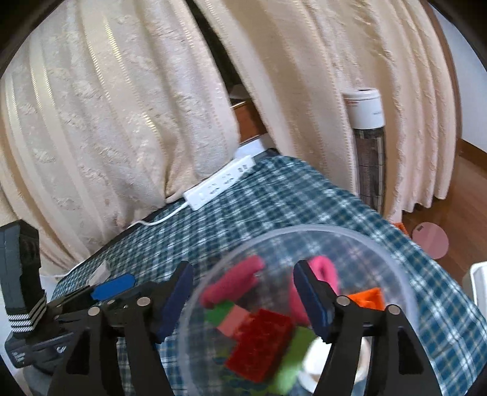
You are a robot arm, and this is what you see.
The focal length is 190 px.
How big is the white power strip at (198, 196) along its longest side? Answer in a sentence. It's 0.185m long.
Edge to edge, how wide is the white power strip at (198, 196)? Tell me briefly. Just about 0.045m.
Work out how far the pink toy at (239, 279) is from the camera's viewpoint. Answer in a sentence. The depth is 0.190m.
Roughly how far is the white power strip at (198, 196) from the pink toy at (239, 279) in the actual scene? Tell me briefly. About 0.269m, straight-line.
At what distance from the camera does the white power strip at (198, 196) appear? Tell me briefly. 0.414m or so.
